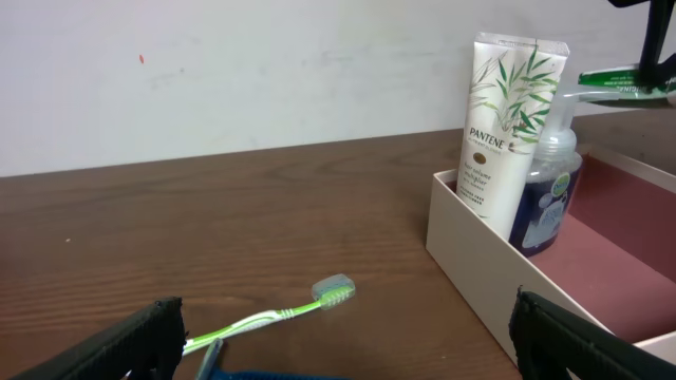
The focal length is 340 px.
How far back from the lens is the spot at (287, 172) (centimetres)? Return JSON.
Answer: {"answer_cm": 53.9}
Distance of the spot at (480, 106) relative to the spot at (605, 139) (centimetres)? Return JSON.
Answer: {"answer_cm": 46.9}
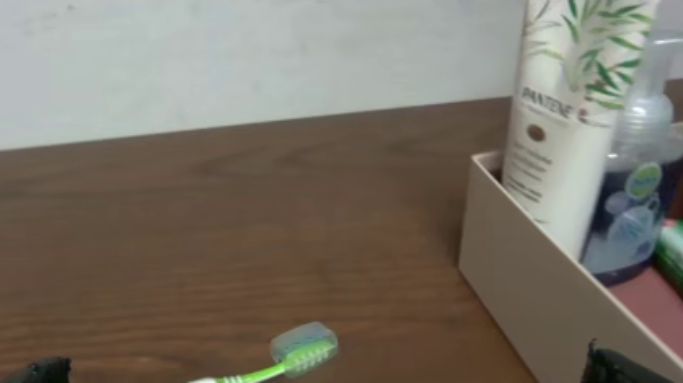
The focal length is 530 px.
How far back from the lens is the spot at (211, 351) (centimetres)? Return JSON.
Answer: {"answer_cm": 32.2}
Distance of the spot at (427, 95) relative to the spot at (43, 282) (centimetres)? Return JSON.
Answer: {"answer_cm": 45.2}
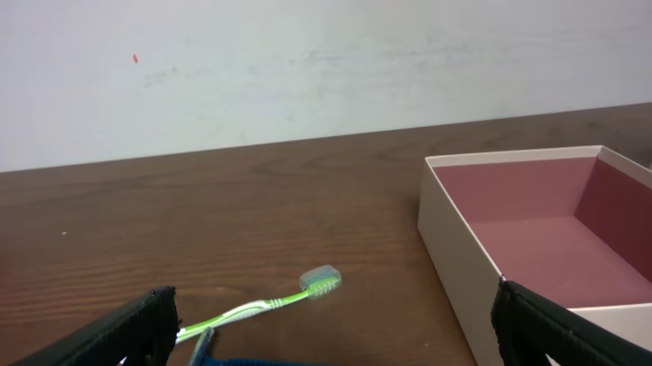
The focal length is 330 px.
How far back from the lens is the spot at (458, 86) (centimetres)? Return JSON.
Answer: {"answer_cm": 62.0}
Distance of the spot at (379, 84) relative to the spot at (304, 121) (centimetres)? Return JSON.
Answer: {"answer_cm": 15.1}
